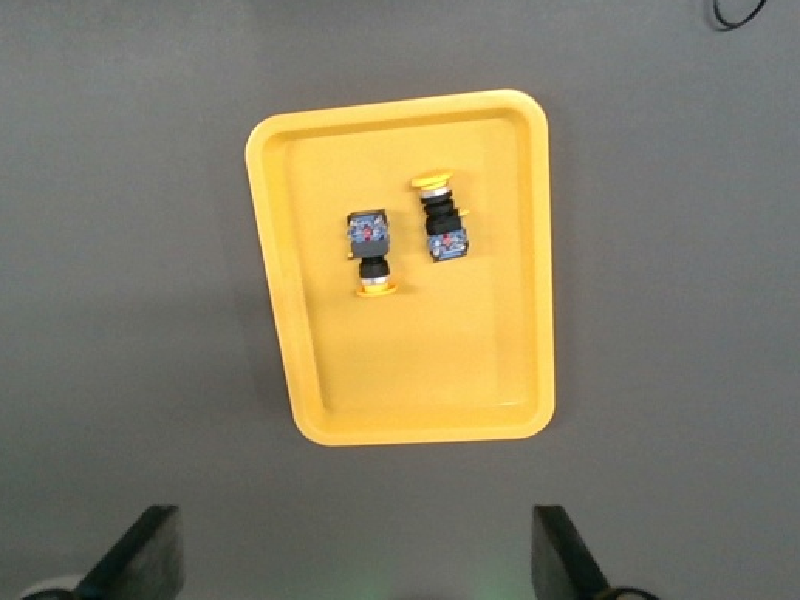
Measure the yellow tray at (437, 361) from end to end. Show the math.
True size: about 33.5 cm
Edges: (394, 102), (412, 441)
Apparent size = sqrt((412 - 394)^2 + (441 - 102)^2) = 339 px
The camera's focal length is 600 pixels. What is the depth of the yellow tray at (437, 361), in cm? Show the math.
Depth = focal length * true size / apparent size = 600 * 33.5 / 339 = 59.3 cm
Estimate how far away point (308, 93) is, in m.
0.542
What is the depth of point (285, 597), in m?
0.753
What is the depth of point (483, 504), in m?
0.672
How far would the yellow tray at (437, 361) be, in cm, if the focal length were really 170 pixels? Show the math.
Depth = focal length * true size / apparent size = 170 * 33.5 / 339 = 16.8 cm
